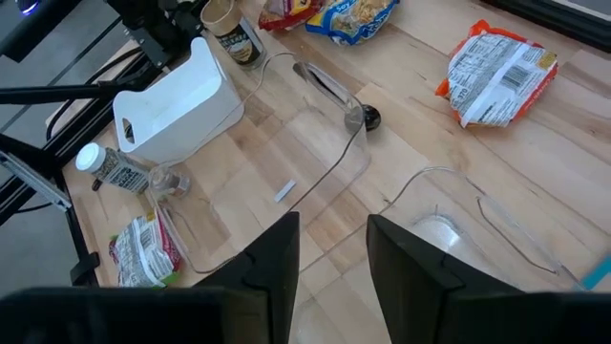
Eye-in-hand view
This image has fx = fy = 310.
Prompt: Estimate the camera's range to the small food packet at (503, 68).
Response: Depth: 35.5 centimeters.

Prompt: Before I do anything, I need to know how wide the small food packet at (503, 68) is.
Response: Probably around 11.1 centimeters.

